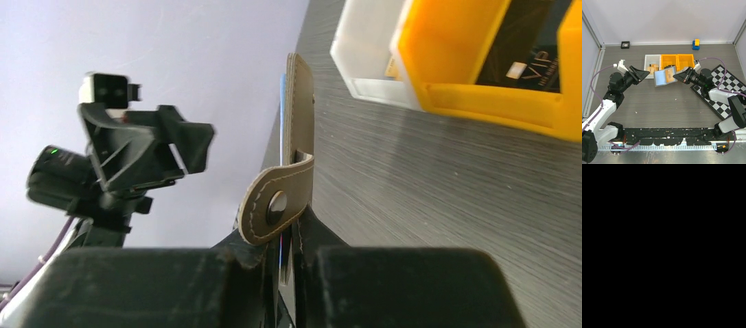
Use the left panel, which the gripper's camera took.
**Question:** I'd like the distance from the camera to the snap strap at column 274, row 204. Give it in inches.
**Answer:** Maybe 3.4 inches.

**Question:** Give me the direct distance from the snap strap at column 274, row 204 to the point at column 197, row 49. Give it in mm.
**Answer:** 696 millimetres

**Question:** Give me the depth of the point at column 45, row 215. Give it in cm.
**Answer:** It's roughly 68.7 centimetres from the lens.

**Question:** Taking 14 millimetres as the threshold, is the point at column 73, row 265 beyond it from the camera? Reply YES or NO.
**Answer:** YES

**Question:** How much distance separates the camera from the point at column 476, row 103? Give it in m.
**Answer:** Estimated at 0.204 metres.

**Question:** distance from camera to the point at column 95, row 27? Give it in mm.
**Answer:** The camera is 612 millimetres from the point at column 95, row 27.

